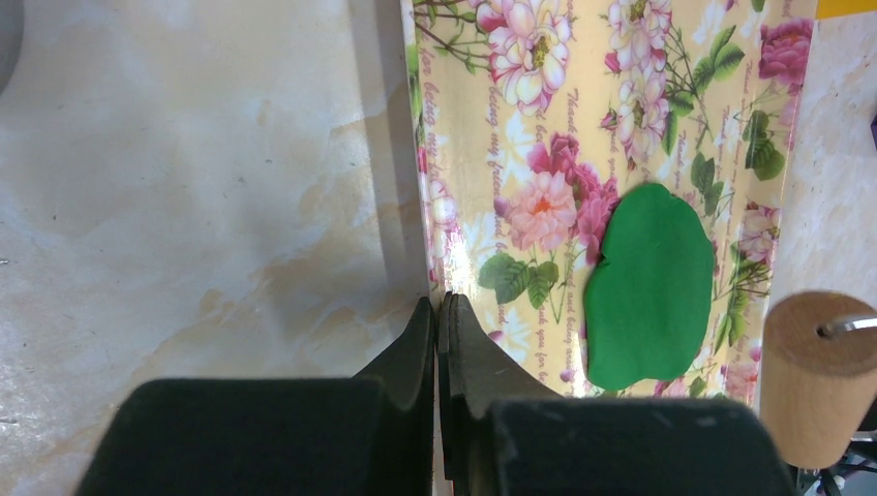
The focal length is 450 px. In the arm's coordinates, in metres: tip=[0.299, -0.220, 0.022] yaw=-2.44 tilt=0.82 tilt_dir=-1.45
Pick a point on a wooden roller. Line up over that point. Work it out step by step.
Wooden roller: at (817, 359)
Going straight down, the gripper lands at: (436, 300)
Offset right in the picture ≈ 0.090 m
Offset up in the picture ≈ -0.011 m
Picture right, in the arm's axes = (cos(yaw), sin(yaw)) = (cos(-2.44), sin(-2.44)) = (-0.764, -0.645)
Picture up, in the arm's axes = (-sin(yaw), cos(yaw)) = (0.645, -0.764)
Move = offset right · picture right + offset up · picture up = 0.090 · (-0.764, -0.645) + (-0.011) · (0.645, -0.764) = (-0.076, -0.050) m
Goal = tip + move = (0.299, -0.220) + (-0.076, -0.050) = (0.223, -0.270) m
Length of the move = √((-0.076)² + (-0.050)²) = 0.091 m
Already lined up (within 0.02 m)? 0.091 ≥ 0.02, so no
